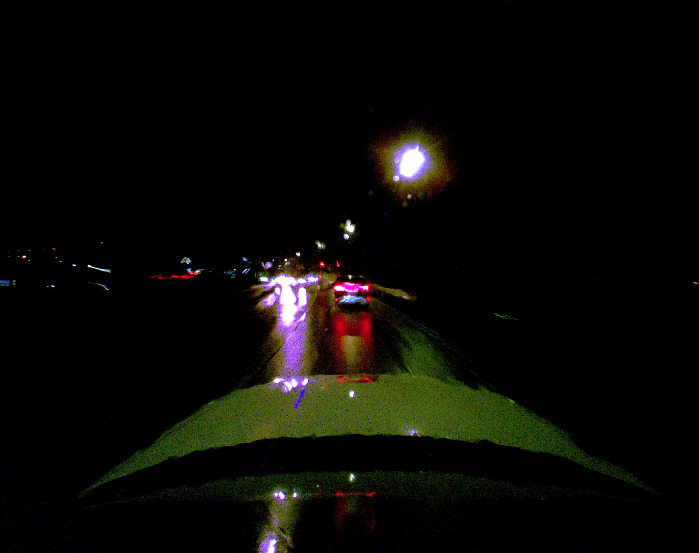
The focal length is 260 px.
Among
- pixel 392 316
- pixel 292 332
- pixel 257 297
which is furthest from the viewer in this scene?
pixel 257 297

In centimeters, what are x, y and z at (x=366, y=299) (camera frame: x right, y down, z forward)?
(54, 105, 1162)

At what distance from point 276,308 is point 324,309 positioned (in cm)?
272

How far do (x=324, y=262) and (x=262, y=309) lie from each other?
17848mm

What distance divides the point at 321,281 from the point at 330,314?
20378mm

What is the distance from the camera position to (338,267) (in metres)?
30.8

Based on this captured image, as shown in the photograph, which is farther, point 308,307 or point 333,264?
point 333,264

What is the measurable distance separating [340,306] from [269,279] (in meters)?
23.3

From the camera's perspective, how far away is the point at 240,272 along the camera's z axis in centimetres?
3524

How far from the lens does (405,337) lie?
6.55 metres

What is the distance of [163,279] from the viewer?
80.7 ft

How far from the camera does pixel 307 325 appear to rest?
8.43 meters

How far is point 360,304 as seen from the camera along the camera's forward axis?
11.5 metres

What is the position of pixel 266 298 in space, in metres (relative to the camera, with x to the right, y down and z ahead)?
(-6.61, 1.76, 19.61)

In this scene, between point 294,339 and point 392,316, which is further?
point 392,316

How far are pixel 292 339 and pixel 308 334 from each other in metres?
0.62

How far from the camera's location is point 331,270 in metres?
30.5

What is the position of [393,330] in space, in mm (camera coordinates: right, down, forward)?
(1092, 1520, 7316)

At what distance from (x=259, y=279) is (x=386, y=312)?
154 ft

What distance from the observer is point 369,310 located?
11.6m

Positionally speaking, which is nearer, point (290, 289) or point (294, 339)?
point (294, 339)

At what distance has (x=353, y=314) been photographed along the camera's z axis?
11254 millimetres

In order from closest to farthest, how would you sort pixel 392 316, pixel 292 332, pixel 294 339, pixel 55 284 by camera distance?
pixel 294 339 < pixel 292 332 < pixel 392 316 < pixel 55 284
